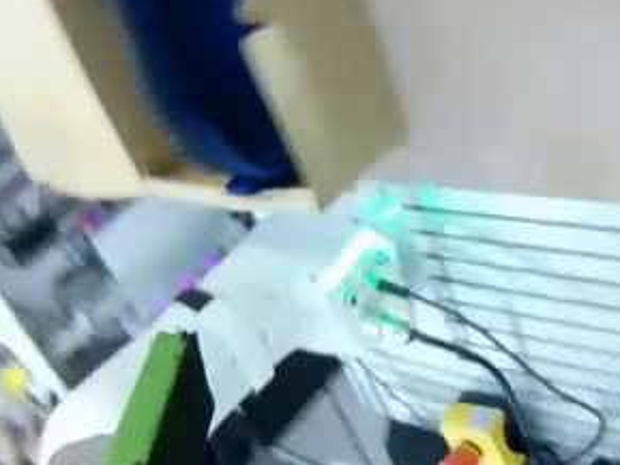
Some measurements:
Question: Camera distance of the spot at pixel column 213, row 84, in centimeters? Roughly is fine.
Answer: That's 42 centimeters.

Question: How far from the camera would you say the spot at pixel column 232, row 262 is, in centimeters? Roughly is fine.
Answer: I'd say 76 centimeters.

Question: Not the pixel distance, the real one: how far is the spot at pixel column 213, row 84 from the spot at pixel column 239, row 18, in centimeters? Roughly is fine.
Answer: About 4 centimeters.

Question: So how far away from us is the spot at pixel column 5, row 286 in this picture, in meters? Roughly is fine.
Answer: Somewhere near 2.34 meters.

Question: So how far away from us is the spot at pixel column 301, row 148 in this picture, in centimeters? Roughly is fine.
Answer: 40 centimeters from the camera.

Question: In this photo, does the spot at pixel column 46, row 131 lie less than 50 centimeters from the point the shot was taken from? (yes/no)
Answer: no

